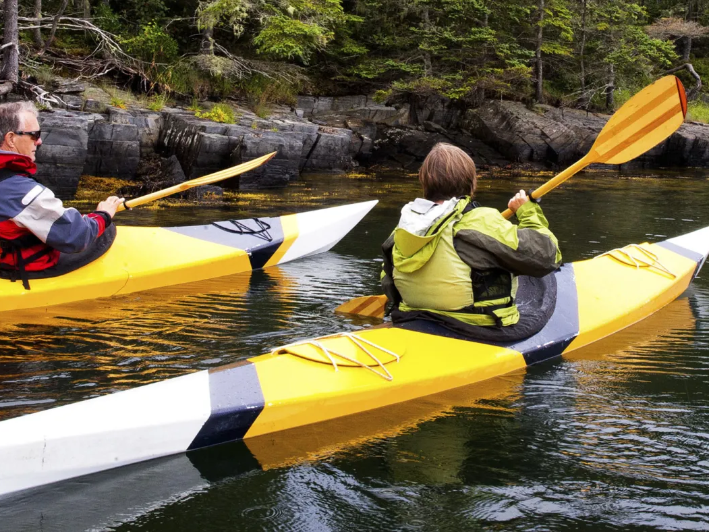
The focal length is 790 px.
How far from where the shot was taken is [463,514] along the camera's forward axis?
2.48 metres

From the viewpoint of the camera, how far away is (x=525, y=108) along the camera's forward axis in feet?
57.7

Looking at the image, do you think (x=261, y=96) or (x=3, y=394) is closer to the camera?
(x=3, y=394)

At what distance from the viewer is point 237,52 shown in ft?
51.5

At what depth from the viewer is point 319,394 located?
313 centimetres

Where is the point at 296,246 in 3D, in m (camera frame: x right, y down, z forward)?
(-0.50, -0.17, 6.80)

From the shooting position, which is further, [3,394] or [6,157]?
[6,157]

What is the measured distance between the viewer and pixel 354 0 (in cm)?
1742

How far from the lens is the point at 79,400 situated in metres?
3.31

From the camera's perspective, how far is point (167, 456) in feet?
9.24

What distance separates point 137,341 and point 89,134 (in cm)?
713

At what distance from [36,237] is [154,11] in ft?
35.8

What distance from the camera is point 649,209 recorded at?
10405 mm

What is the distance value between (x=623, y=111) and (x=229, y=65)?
32.1 ft

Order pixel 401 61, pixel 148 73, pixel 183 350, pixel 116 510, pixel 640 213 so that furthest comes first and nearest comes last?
1. pixel 401 61
2. pixel 148 73
3. pixel 640 213
4. pixel 183 350
5. pixel 116 510

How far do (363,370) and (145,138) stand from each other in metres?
9.29

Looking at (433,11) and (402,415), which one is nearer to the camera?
(402,415)

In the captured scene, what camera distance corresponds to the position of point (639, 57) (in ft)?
59.2

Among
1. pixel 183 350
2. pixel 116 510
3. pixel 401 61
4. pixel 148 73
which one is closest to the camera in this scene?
pixel 116 510

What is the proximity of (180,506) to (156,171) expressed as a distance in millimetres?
9354

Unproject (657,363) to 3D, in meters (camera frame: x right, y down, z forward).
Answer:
(1.56, 0.50, 4.09)

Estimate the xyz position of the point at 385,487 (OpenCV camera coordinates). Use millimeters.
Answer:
(104, 742, 2655)

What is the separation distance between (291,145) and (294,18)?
2.89m
